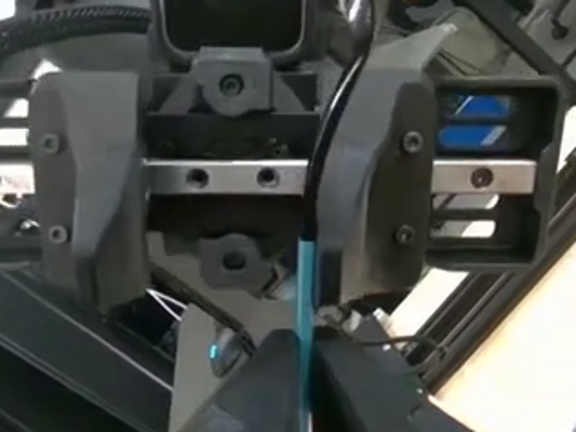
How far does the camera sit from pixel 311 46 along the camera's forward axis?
186mm

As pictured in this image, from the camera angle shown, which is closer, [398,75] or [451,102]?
[398,75]

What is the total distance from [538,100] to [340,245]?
0.342ft

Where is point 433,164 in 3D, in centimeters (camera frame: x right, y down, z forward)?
(3.8, -1.3, 15.9)

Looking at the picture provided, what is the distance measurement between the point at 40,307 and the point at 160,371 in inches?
27.95

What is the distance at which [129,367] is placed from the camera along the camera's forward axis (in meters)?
2.980

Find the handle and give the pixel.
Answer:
[302,331]

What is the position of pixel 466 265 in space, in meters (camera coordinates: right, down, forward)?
(0.053, 0.015, 0.179)

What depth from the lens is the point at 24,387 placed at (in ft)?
8.631

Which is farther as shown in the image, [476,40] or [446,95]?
[476,40]

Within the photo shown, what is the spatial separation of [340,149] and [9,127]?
10.6 cm

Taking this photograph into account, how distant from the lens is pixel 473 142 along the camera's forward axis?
0.604ft

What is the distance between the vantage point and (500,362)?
539 millimetres

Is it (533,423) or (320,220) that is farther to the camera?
(533,423)

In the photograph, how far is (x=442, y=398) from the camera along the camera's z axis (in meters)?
0.570

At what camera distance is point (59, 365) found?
8.685 ft

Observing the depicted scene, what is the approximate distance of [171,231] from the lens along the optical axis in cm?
18.3

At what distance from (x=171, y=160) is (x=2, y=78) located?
54mm
